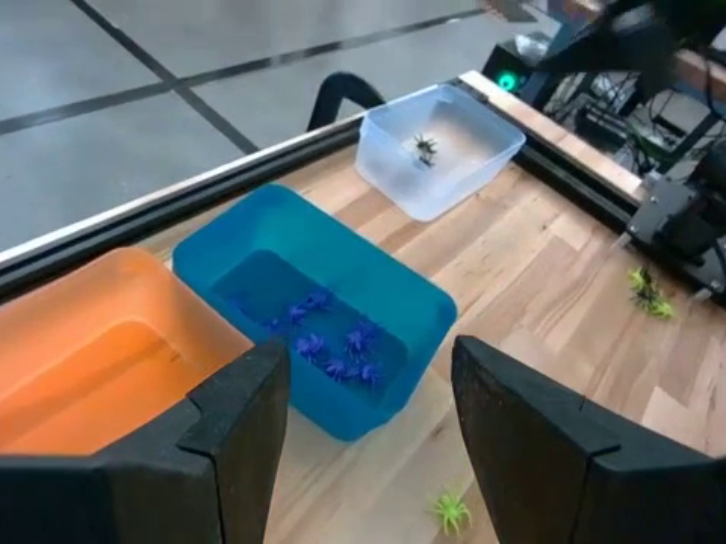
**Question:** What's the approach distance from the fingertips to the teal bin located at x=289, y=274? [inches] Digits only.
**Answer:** 12.1

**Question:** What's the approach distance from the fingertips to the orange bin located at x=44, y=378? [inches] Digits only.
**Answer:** 7.0

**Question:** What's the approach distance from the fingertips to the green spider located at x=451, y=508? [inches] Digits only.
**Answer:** 6.5

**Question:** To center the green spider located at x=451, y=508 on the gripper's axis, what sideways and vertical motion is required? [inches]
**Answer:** right 2.8 and down 8.3

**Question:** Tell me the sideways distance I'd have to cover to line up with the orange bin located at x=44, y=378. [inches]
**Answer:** left 7.8

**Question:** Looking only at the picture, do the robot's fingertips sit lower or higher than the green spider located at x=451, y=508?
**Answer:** higher

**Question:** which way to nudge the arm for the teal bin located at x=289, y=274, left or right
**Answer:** left

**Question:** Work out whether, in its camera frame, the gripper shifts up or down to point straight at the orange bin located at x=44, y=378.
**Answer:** down

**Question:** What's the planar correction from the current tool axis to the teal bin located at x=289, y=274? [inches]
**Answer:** left 1.9 and down 3.5

